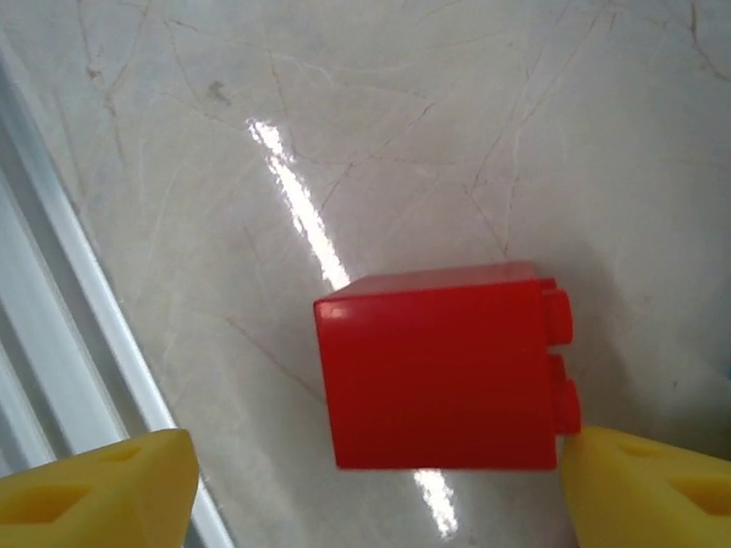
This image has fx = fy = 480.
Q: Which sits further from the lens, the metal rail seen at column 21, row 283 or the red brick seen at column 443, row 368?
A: the metal rail
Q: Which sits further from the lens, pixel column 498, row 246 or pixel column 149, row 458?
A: pixel column 498, row 246
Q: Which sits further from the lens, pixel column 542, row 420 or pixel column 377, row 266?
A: pixel column 377, row 266
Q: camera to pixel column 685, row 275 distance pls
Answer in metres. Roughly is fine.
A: 0.10 m
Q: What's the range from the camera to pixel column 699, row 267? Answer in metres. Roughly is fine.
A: 0.10 m
